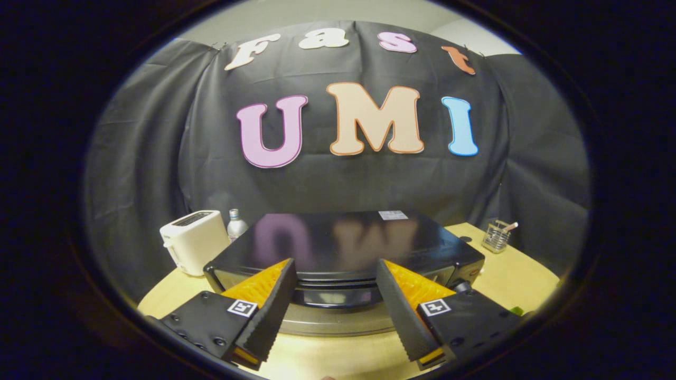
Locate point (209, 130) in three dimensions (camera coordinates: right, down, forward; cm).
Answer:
(-57.8, -33.6, 53.1)

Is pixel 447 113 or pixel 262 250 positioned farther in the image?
pixel 447 113

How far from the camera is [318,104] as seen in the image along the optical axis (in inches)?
20.89

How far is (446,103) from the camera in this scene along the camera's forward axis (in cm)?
52.2

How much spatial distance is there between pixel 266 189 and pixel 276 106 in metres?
0.367

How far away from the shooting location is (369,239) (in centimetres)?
22.0

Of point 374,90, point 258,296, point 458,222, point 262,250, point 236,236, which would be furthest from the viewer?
point 458,222

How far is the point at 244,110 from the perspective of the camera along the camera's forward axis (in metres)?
0.526

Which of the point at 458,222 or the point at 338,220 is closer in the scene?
the point at 338,220

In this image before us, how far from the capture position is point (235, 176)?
0.586 metres

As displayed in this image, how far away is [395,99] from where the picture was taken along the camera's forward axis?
52.5 cm

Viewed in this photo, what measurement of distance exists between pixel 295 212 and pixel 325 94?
0.515m

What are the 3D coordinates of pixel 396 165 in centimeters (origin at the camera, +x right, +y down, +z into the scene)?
(19.5, -12.9, 59.5)

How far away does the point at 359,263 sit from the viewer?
0.554ft

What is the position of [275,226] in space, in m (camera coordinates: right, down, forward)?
(-0.109, 0.055, 0.265)

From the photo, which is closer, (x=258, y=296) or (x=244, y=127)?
(x=258, y=296)

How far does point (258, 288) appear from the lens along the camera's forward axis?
87 millimetres

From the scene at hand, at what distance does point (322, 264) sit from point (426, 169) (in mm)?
584

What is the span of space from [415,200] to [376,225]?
416 millimetres

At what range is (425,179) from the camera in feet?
1.979

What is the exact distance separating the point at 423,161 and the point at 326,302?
62.2 cm

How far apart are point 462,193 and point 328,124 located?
63.0 cm

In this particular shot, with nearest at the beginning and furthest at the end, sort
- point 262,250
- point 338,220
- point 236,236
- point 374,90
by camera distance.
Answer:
point 262,250, point 338,220, point 236,236, point 374,90
